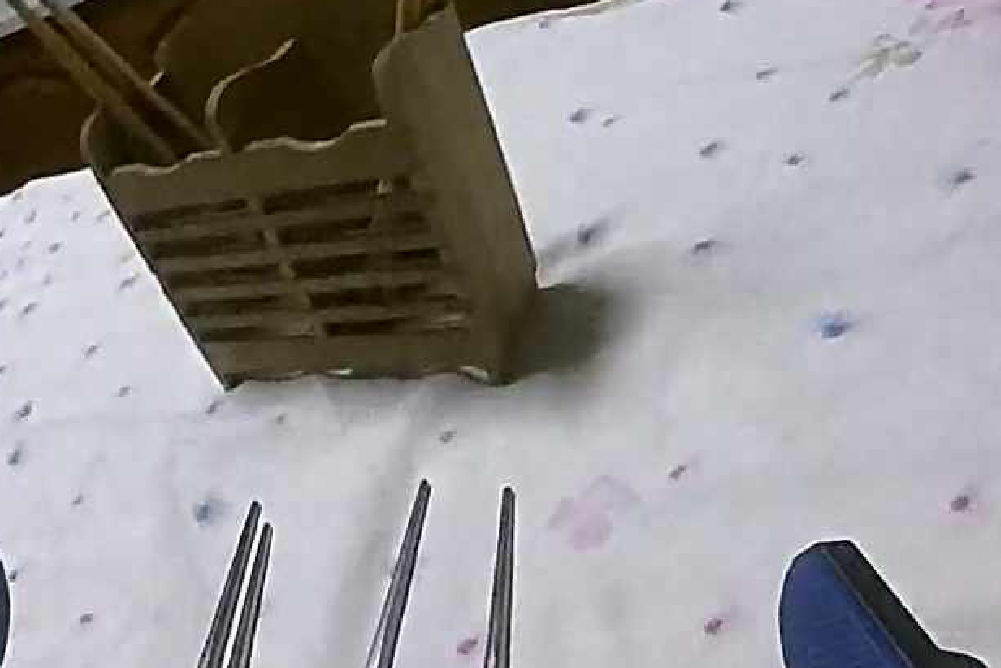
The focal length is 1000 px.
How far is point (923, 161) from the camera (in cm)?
39.2
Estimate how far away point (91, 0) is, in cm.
145.5
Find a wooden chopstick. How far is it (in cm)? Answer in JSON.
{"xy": [117, 69], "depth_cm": 41.8}
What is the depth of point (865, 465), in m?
0.282
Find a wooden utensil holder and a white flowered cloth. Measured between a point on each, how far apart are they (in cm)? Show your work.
Wooden utensil holder: at (351, 238), depth ≈ 37.6 cm
White flowered cloth: at (884, 267), depth ≈ 35.0 cm
Difference in the image plane ≈ 20.4 cm
Depth difference = 37.6 - 35.0 = 2.6 cm
Total distance = √(difference in the image plane² + depth difference²) = √(20.4² + 2.6²) = 20.6 cm
